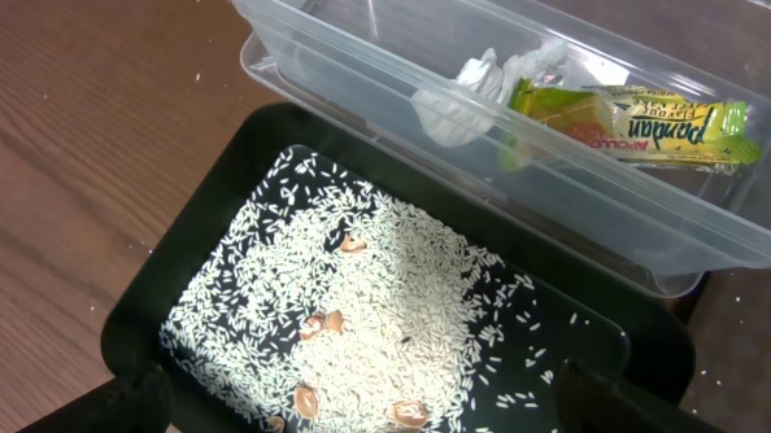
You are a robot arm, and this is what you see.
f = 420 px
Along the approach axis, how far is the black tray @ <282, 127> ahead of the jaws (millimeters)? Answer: 204
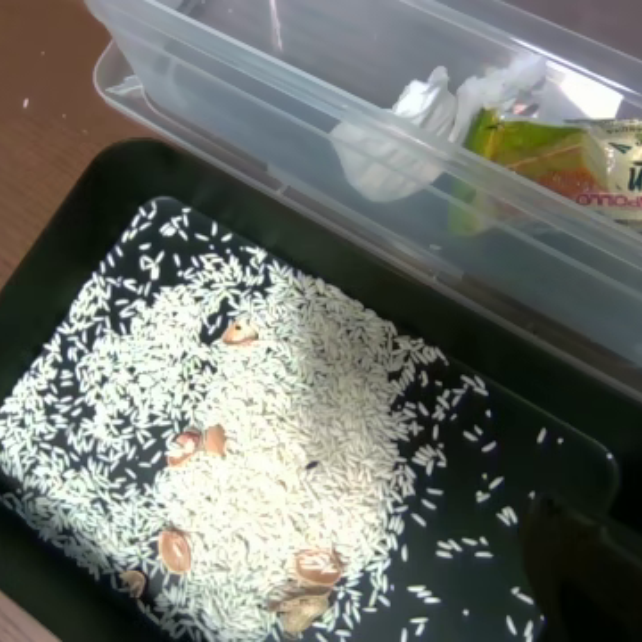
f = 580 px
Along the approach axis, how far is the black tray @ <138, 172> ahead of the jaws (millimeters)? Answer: 205
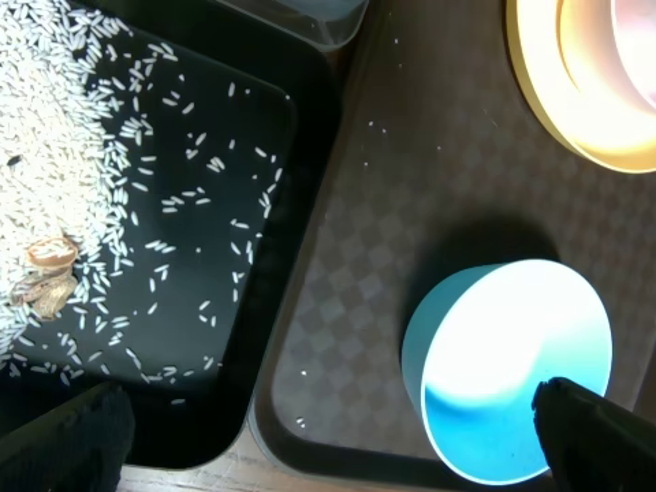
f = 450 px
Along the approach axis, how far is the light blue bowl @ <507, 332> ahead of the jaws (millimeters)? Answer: 151
